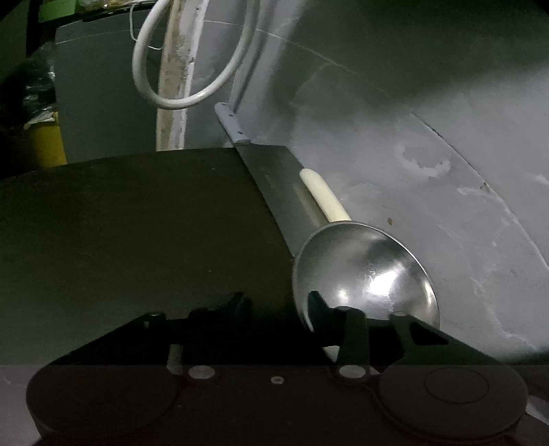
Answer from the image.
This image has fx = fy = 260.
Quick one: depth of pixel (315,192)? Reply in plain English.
Measured from the camera, pixel (315,192) is 27.7 centimetres away.

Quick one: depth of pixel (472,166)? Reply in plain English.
Measured from the camera, pixel (472,166) is 14.5 centimetres away.

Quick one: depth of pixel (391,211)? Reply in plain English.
Measured from the camera, pixel (391,211) is 22.2 centimetres away.

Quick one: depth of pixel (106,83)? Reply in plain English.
Measured from the camera, pixel (106,83) is 58.5 centimetres away.

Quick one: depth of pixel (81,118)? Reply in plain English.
Measured from the camera, pixel (81,118) is 62.8 centimetres away.

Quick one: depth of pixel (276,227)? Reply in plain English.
Measured from the camera, pixel (276,227) is 24.3 centimetres away.

